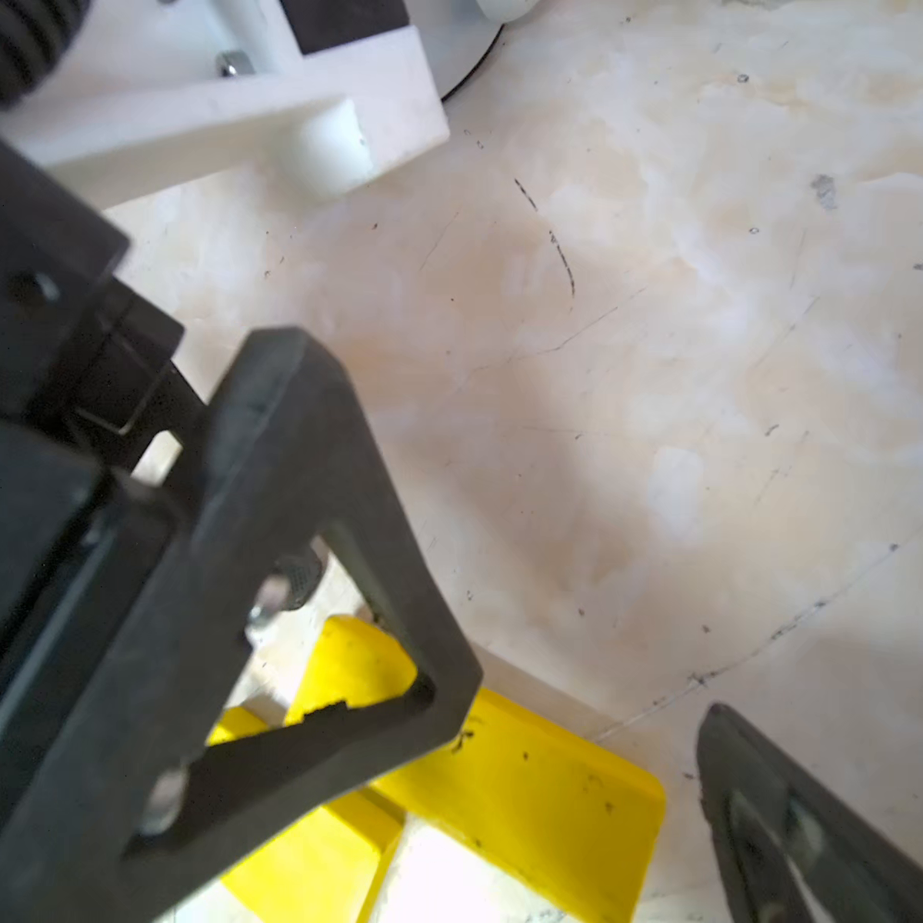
[request] How far from the tips of my gripper is the yellow block at column 536, row 799?
1: 0.074 m 2: 0.040 m
[reply] 2
